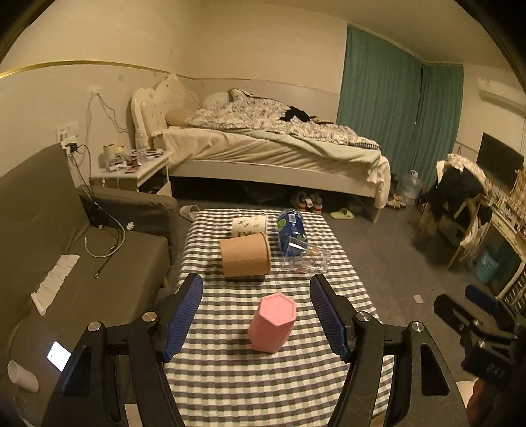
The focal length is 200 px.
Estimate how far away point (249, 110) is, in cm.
170.6
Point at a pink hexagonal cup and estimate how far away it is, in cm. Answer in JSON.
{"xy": [273, 321], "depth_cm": 23.0}
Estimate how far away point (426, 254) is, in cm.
132.3
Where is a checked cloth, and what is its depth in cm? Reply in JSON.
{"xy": [222, 383], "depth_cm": 22.2}
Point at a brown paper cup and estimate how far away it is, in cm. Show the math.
Pixel: (245, 255)
Opposite edges: (222, 258), (270, 252)
Apparent size = √((270 − 222)² + (258 − 252)²) = 48 px
Real size ≈ 8.7 cm
Depth = focal length × real size / apparent size = 200 × 8.7 / 48 = 36.2 cm
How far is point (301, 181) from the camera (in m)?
1.47
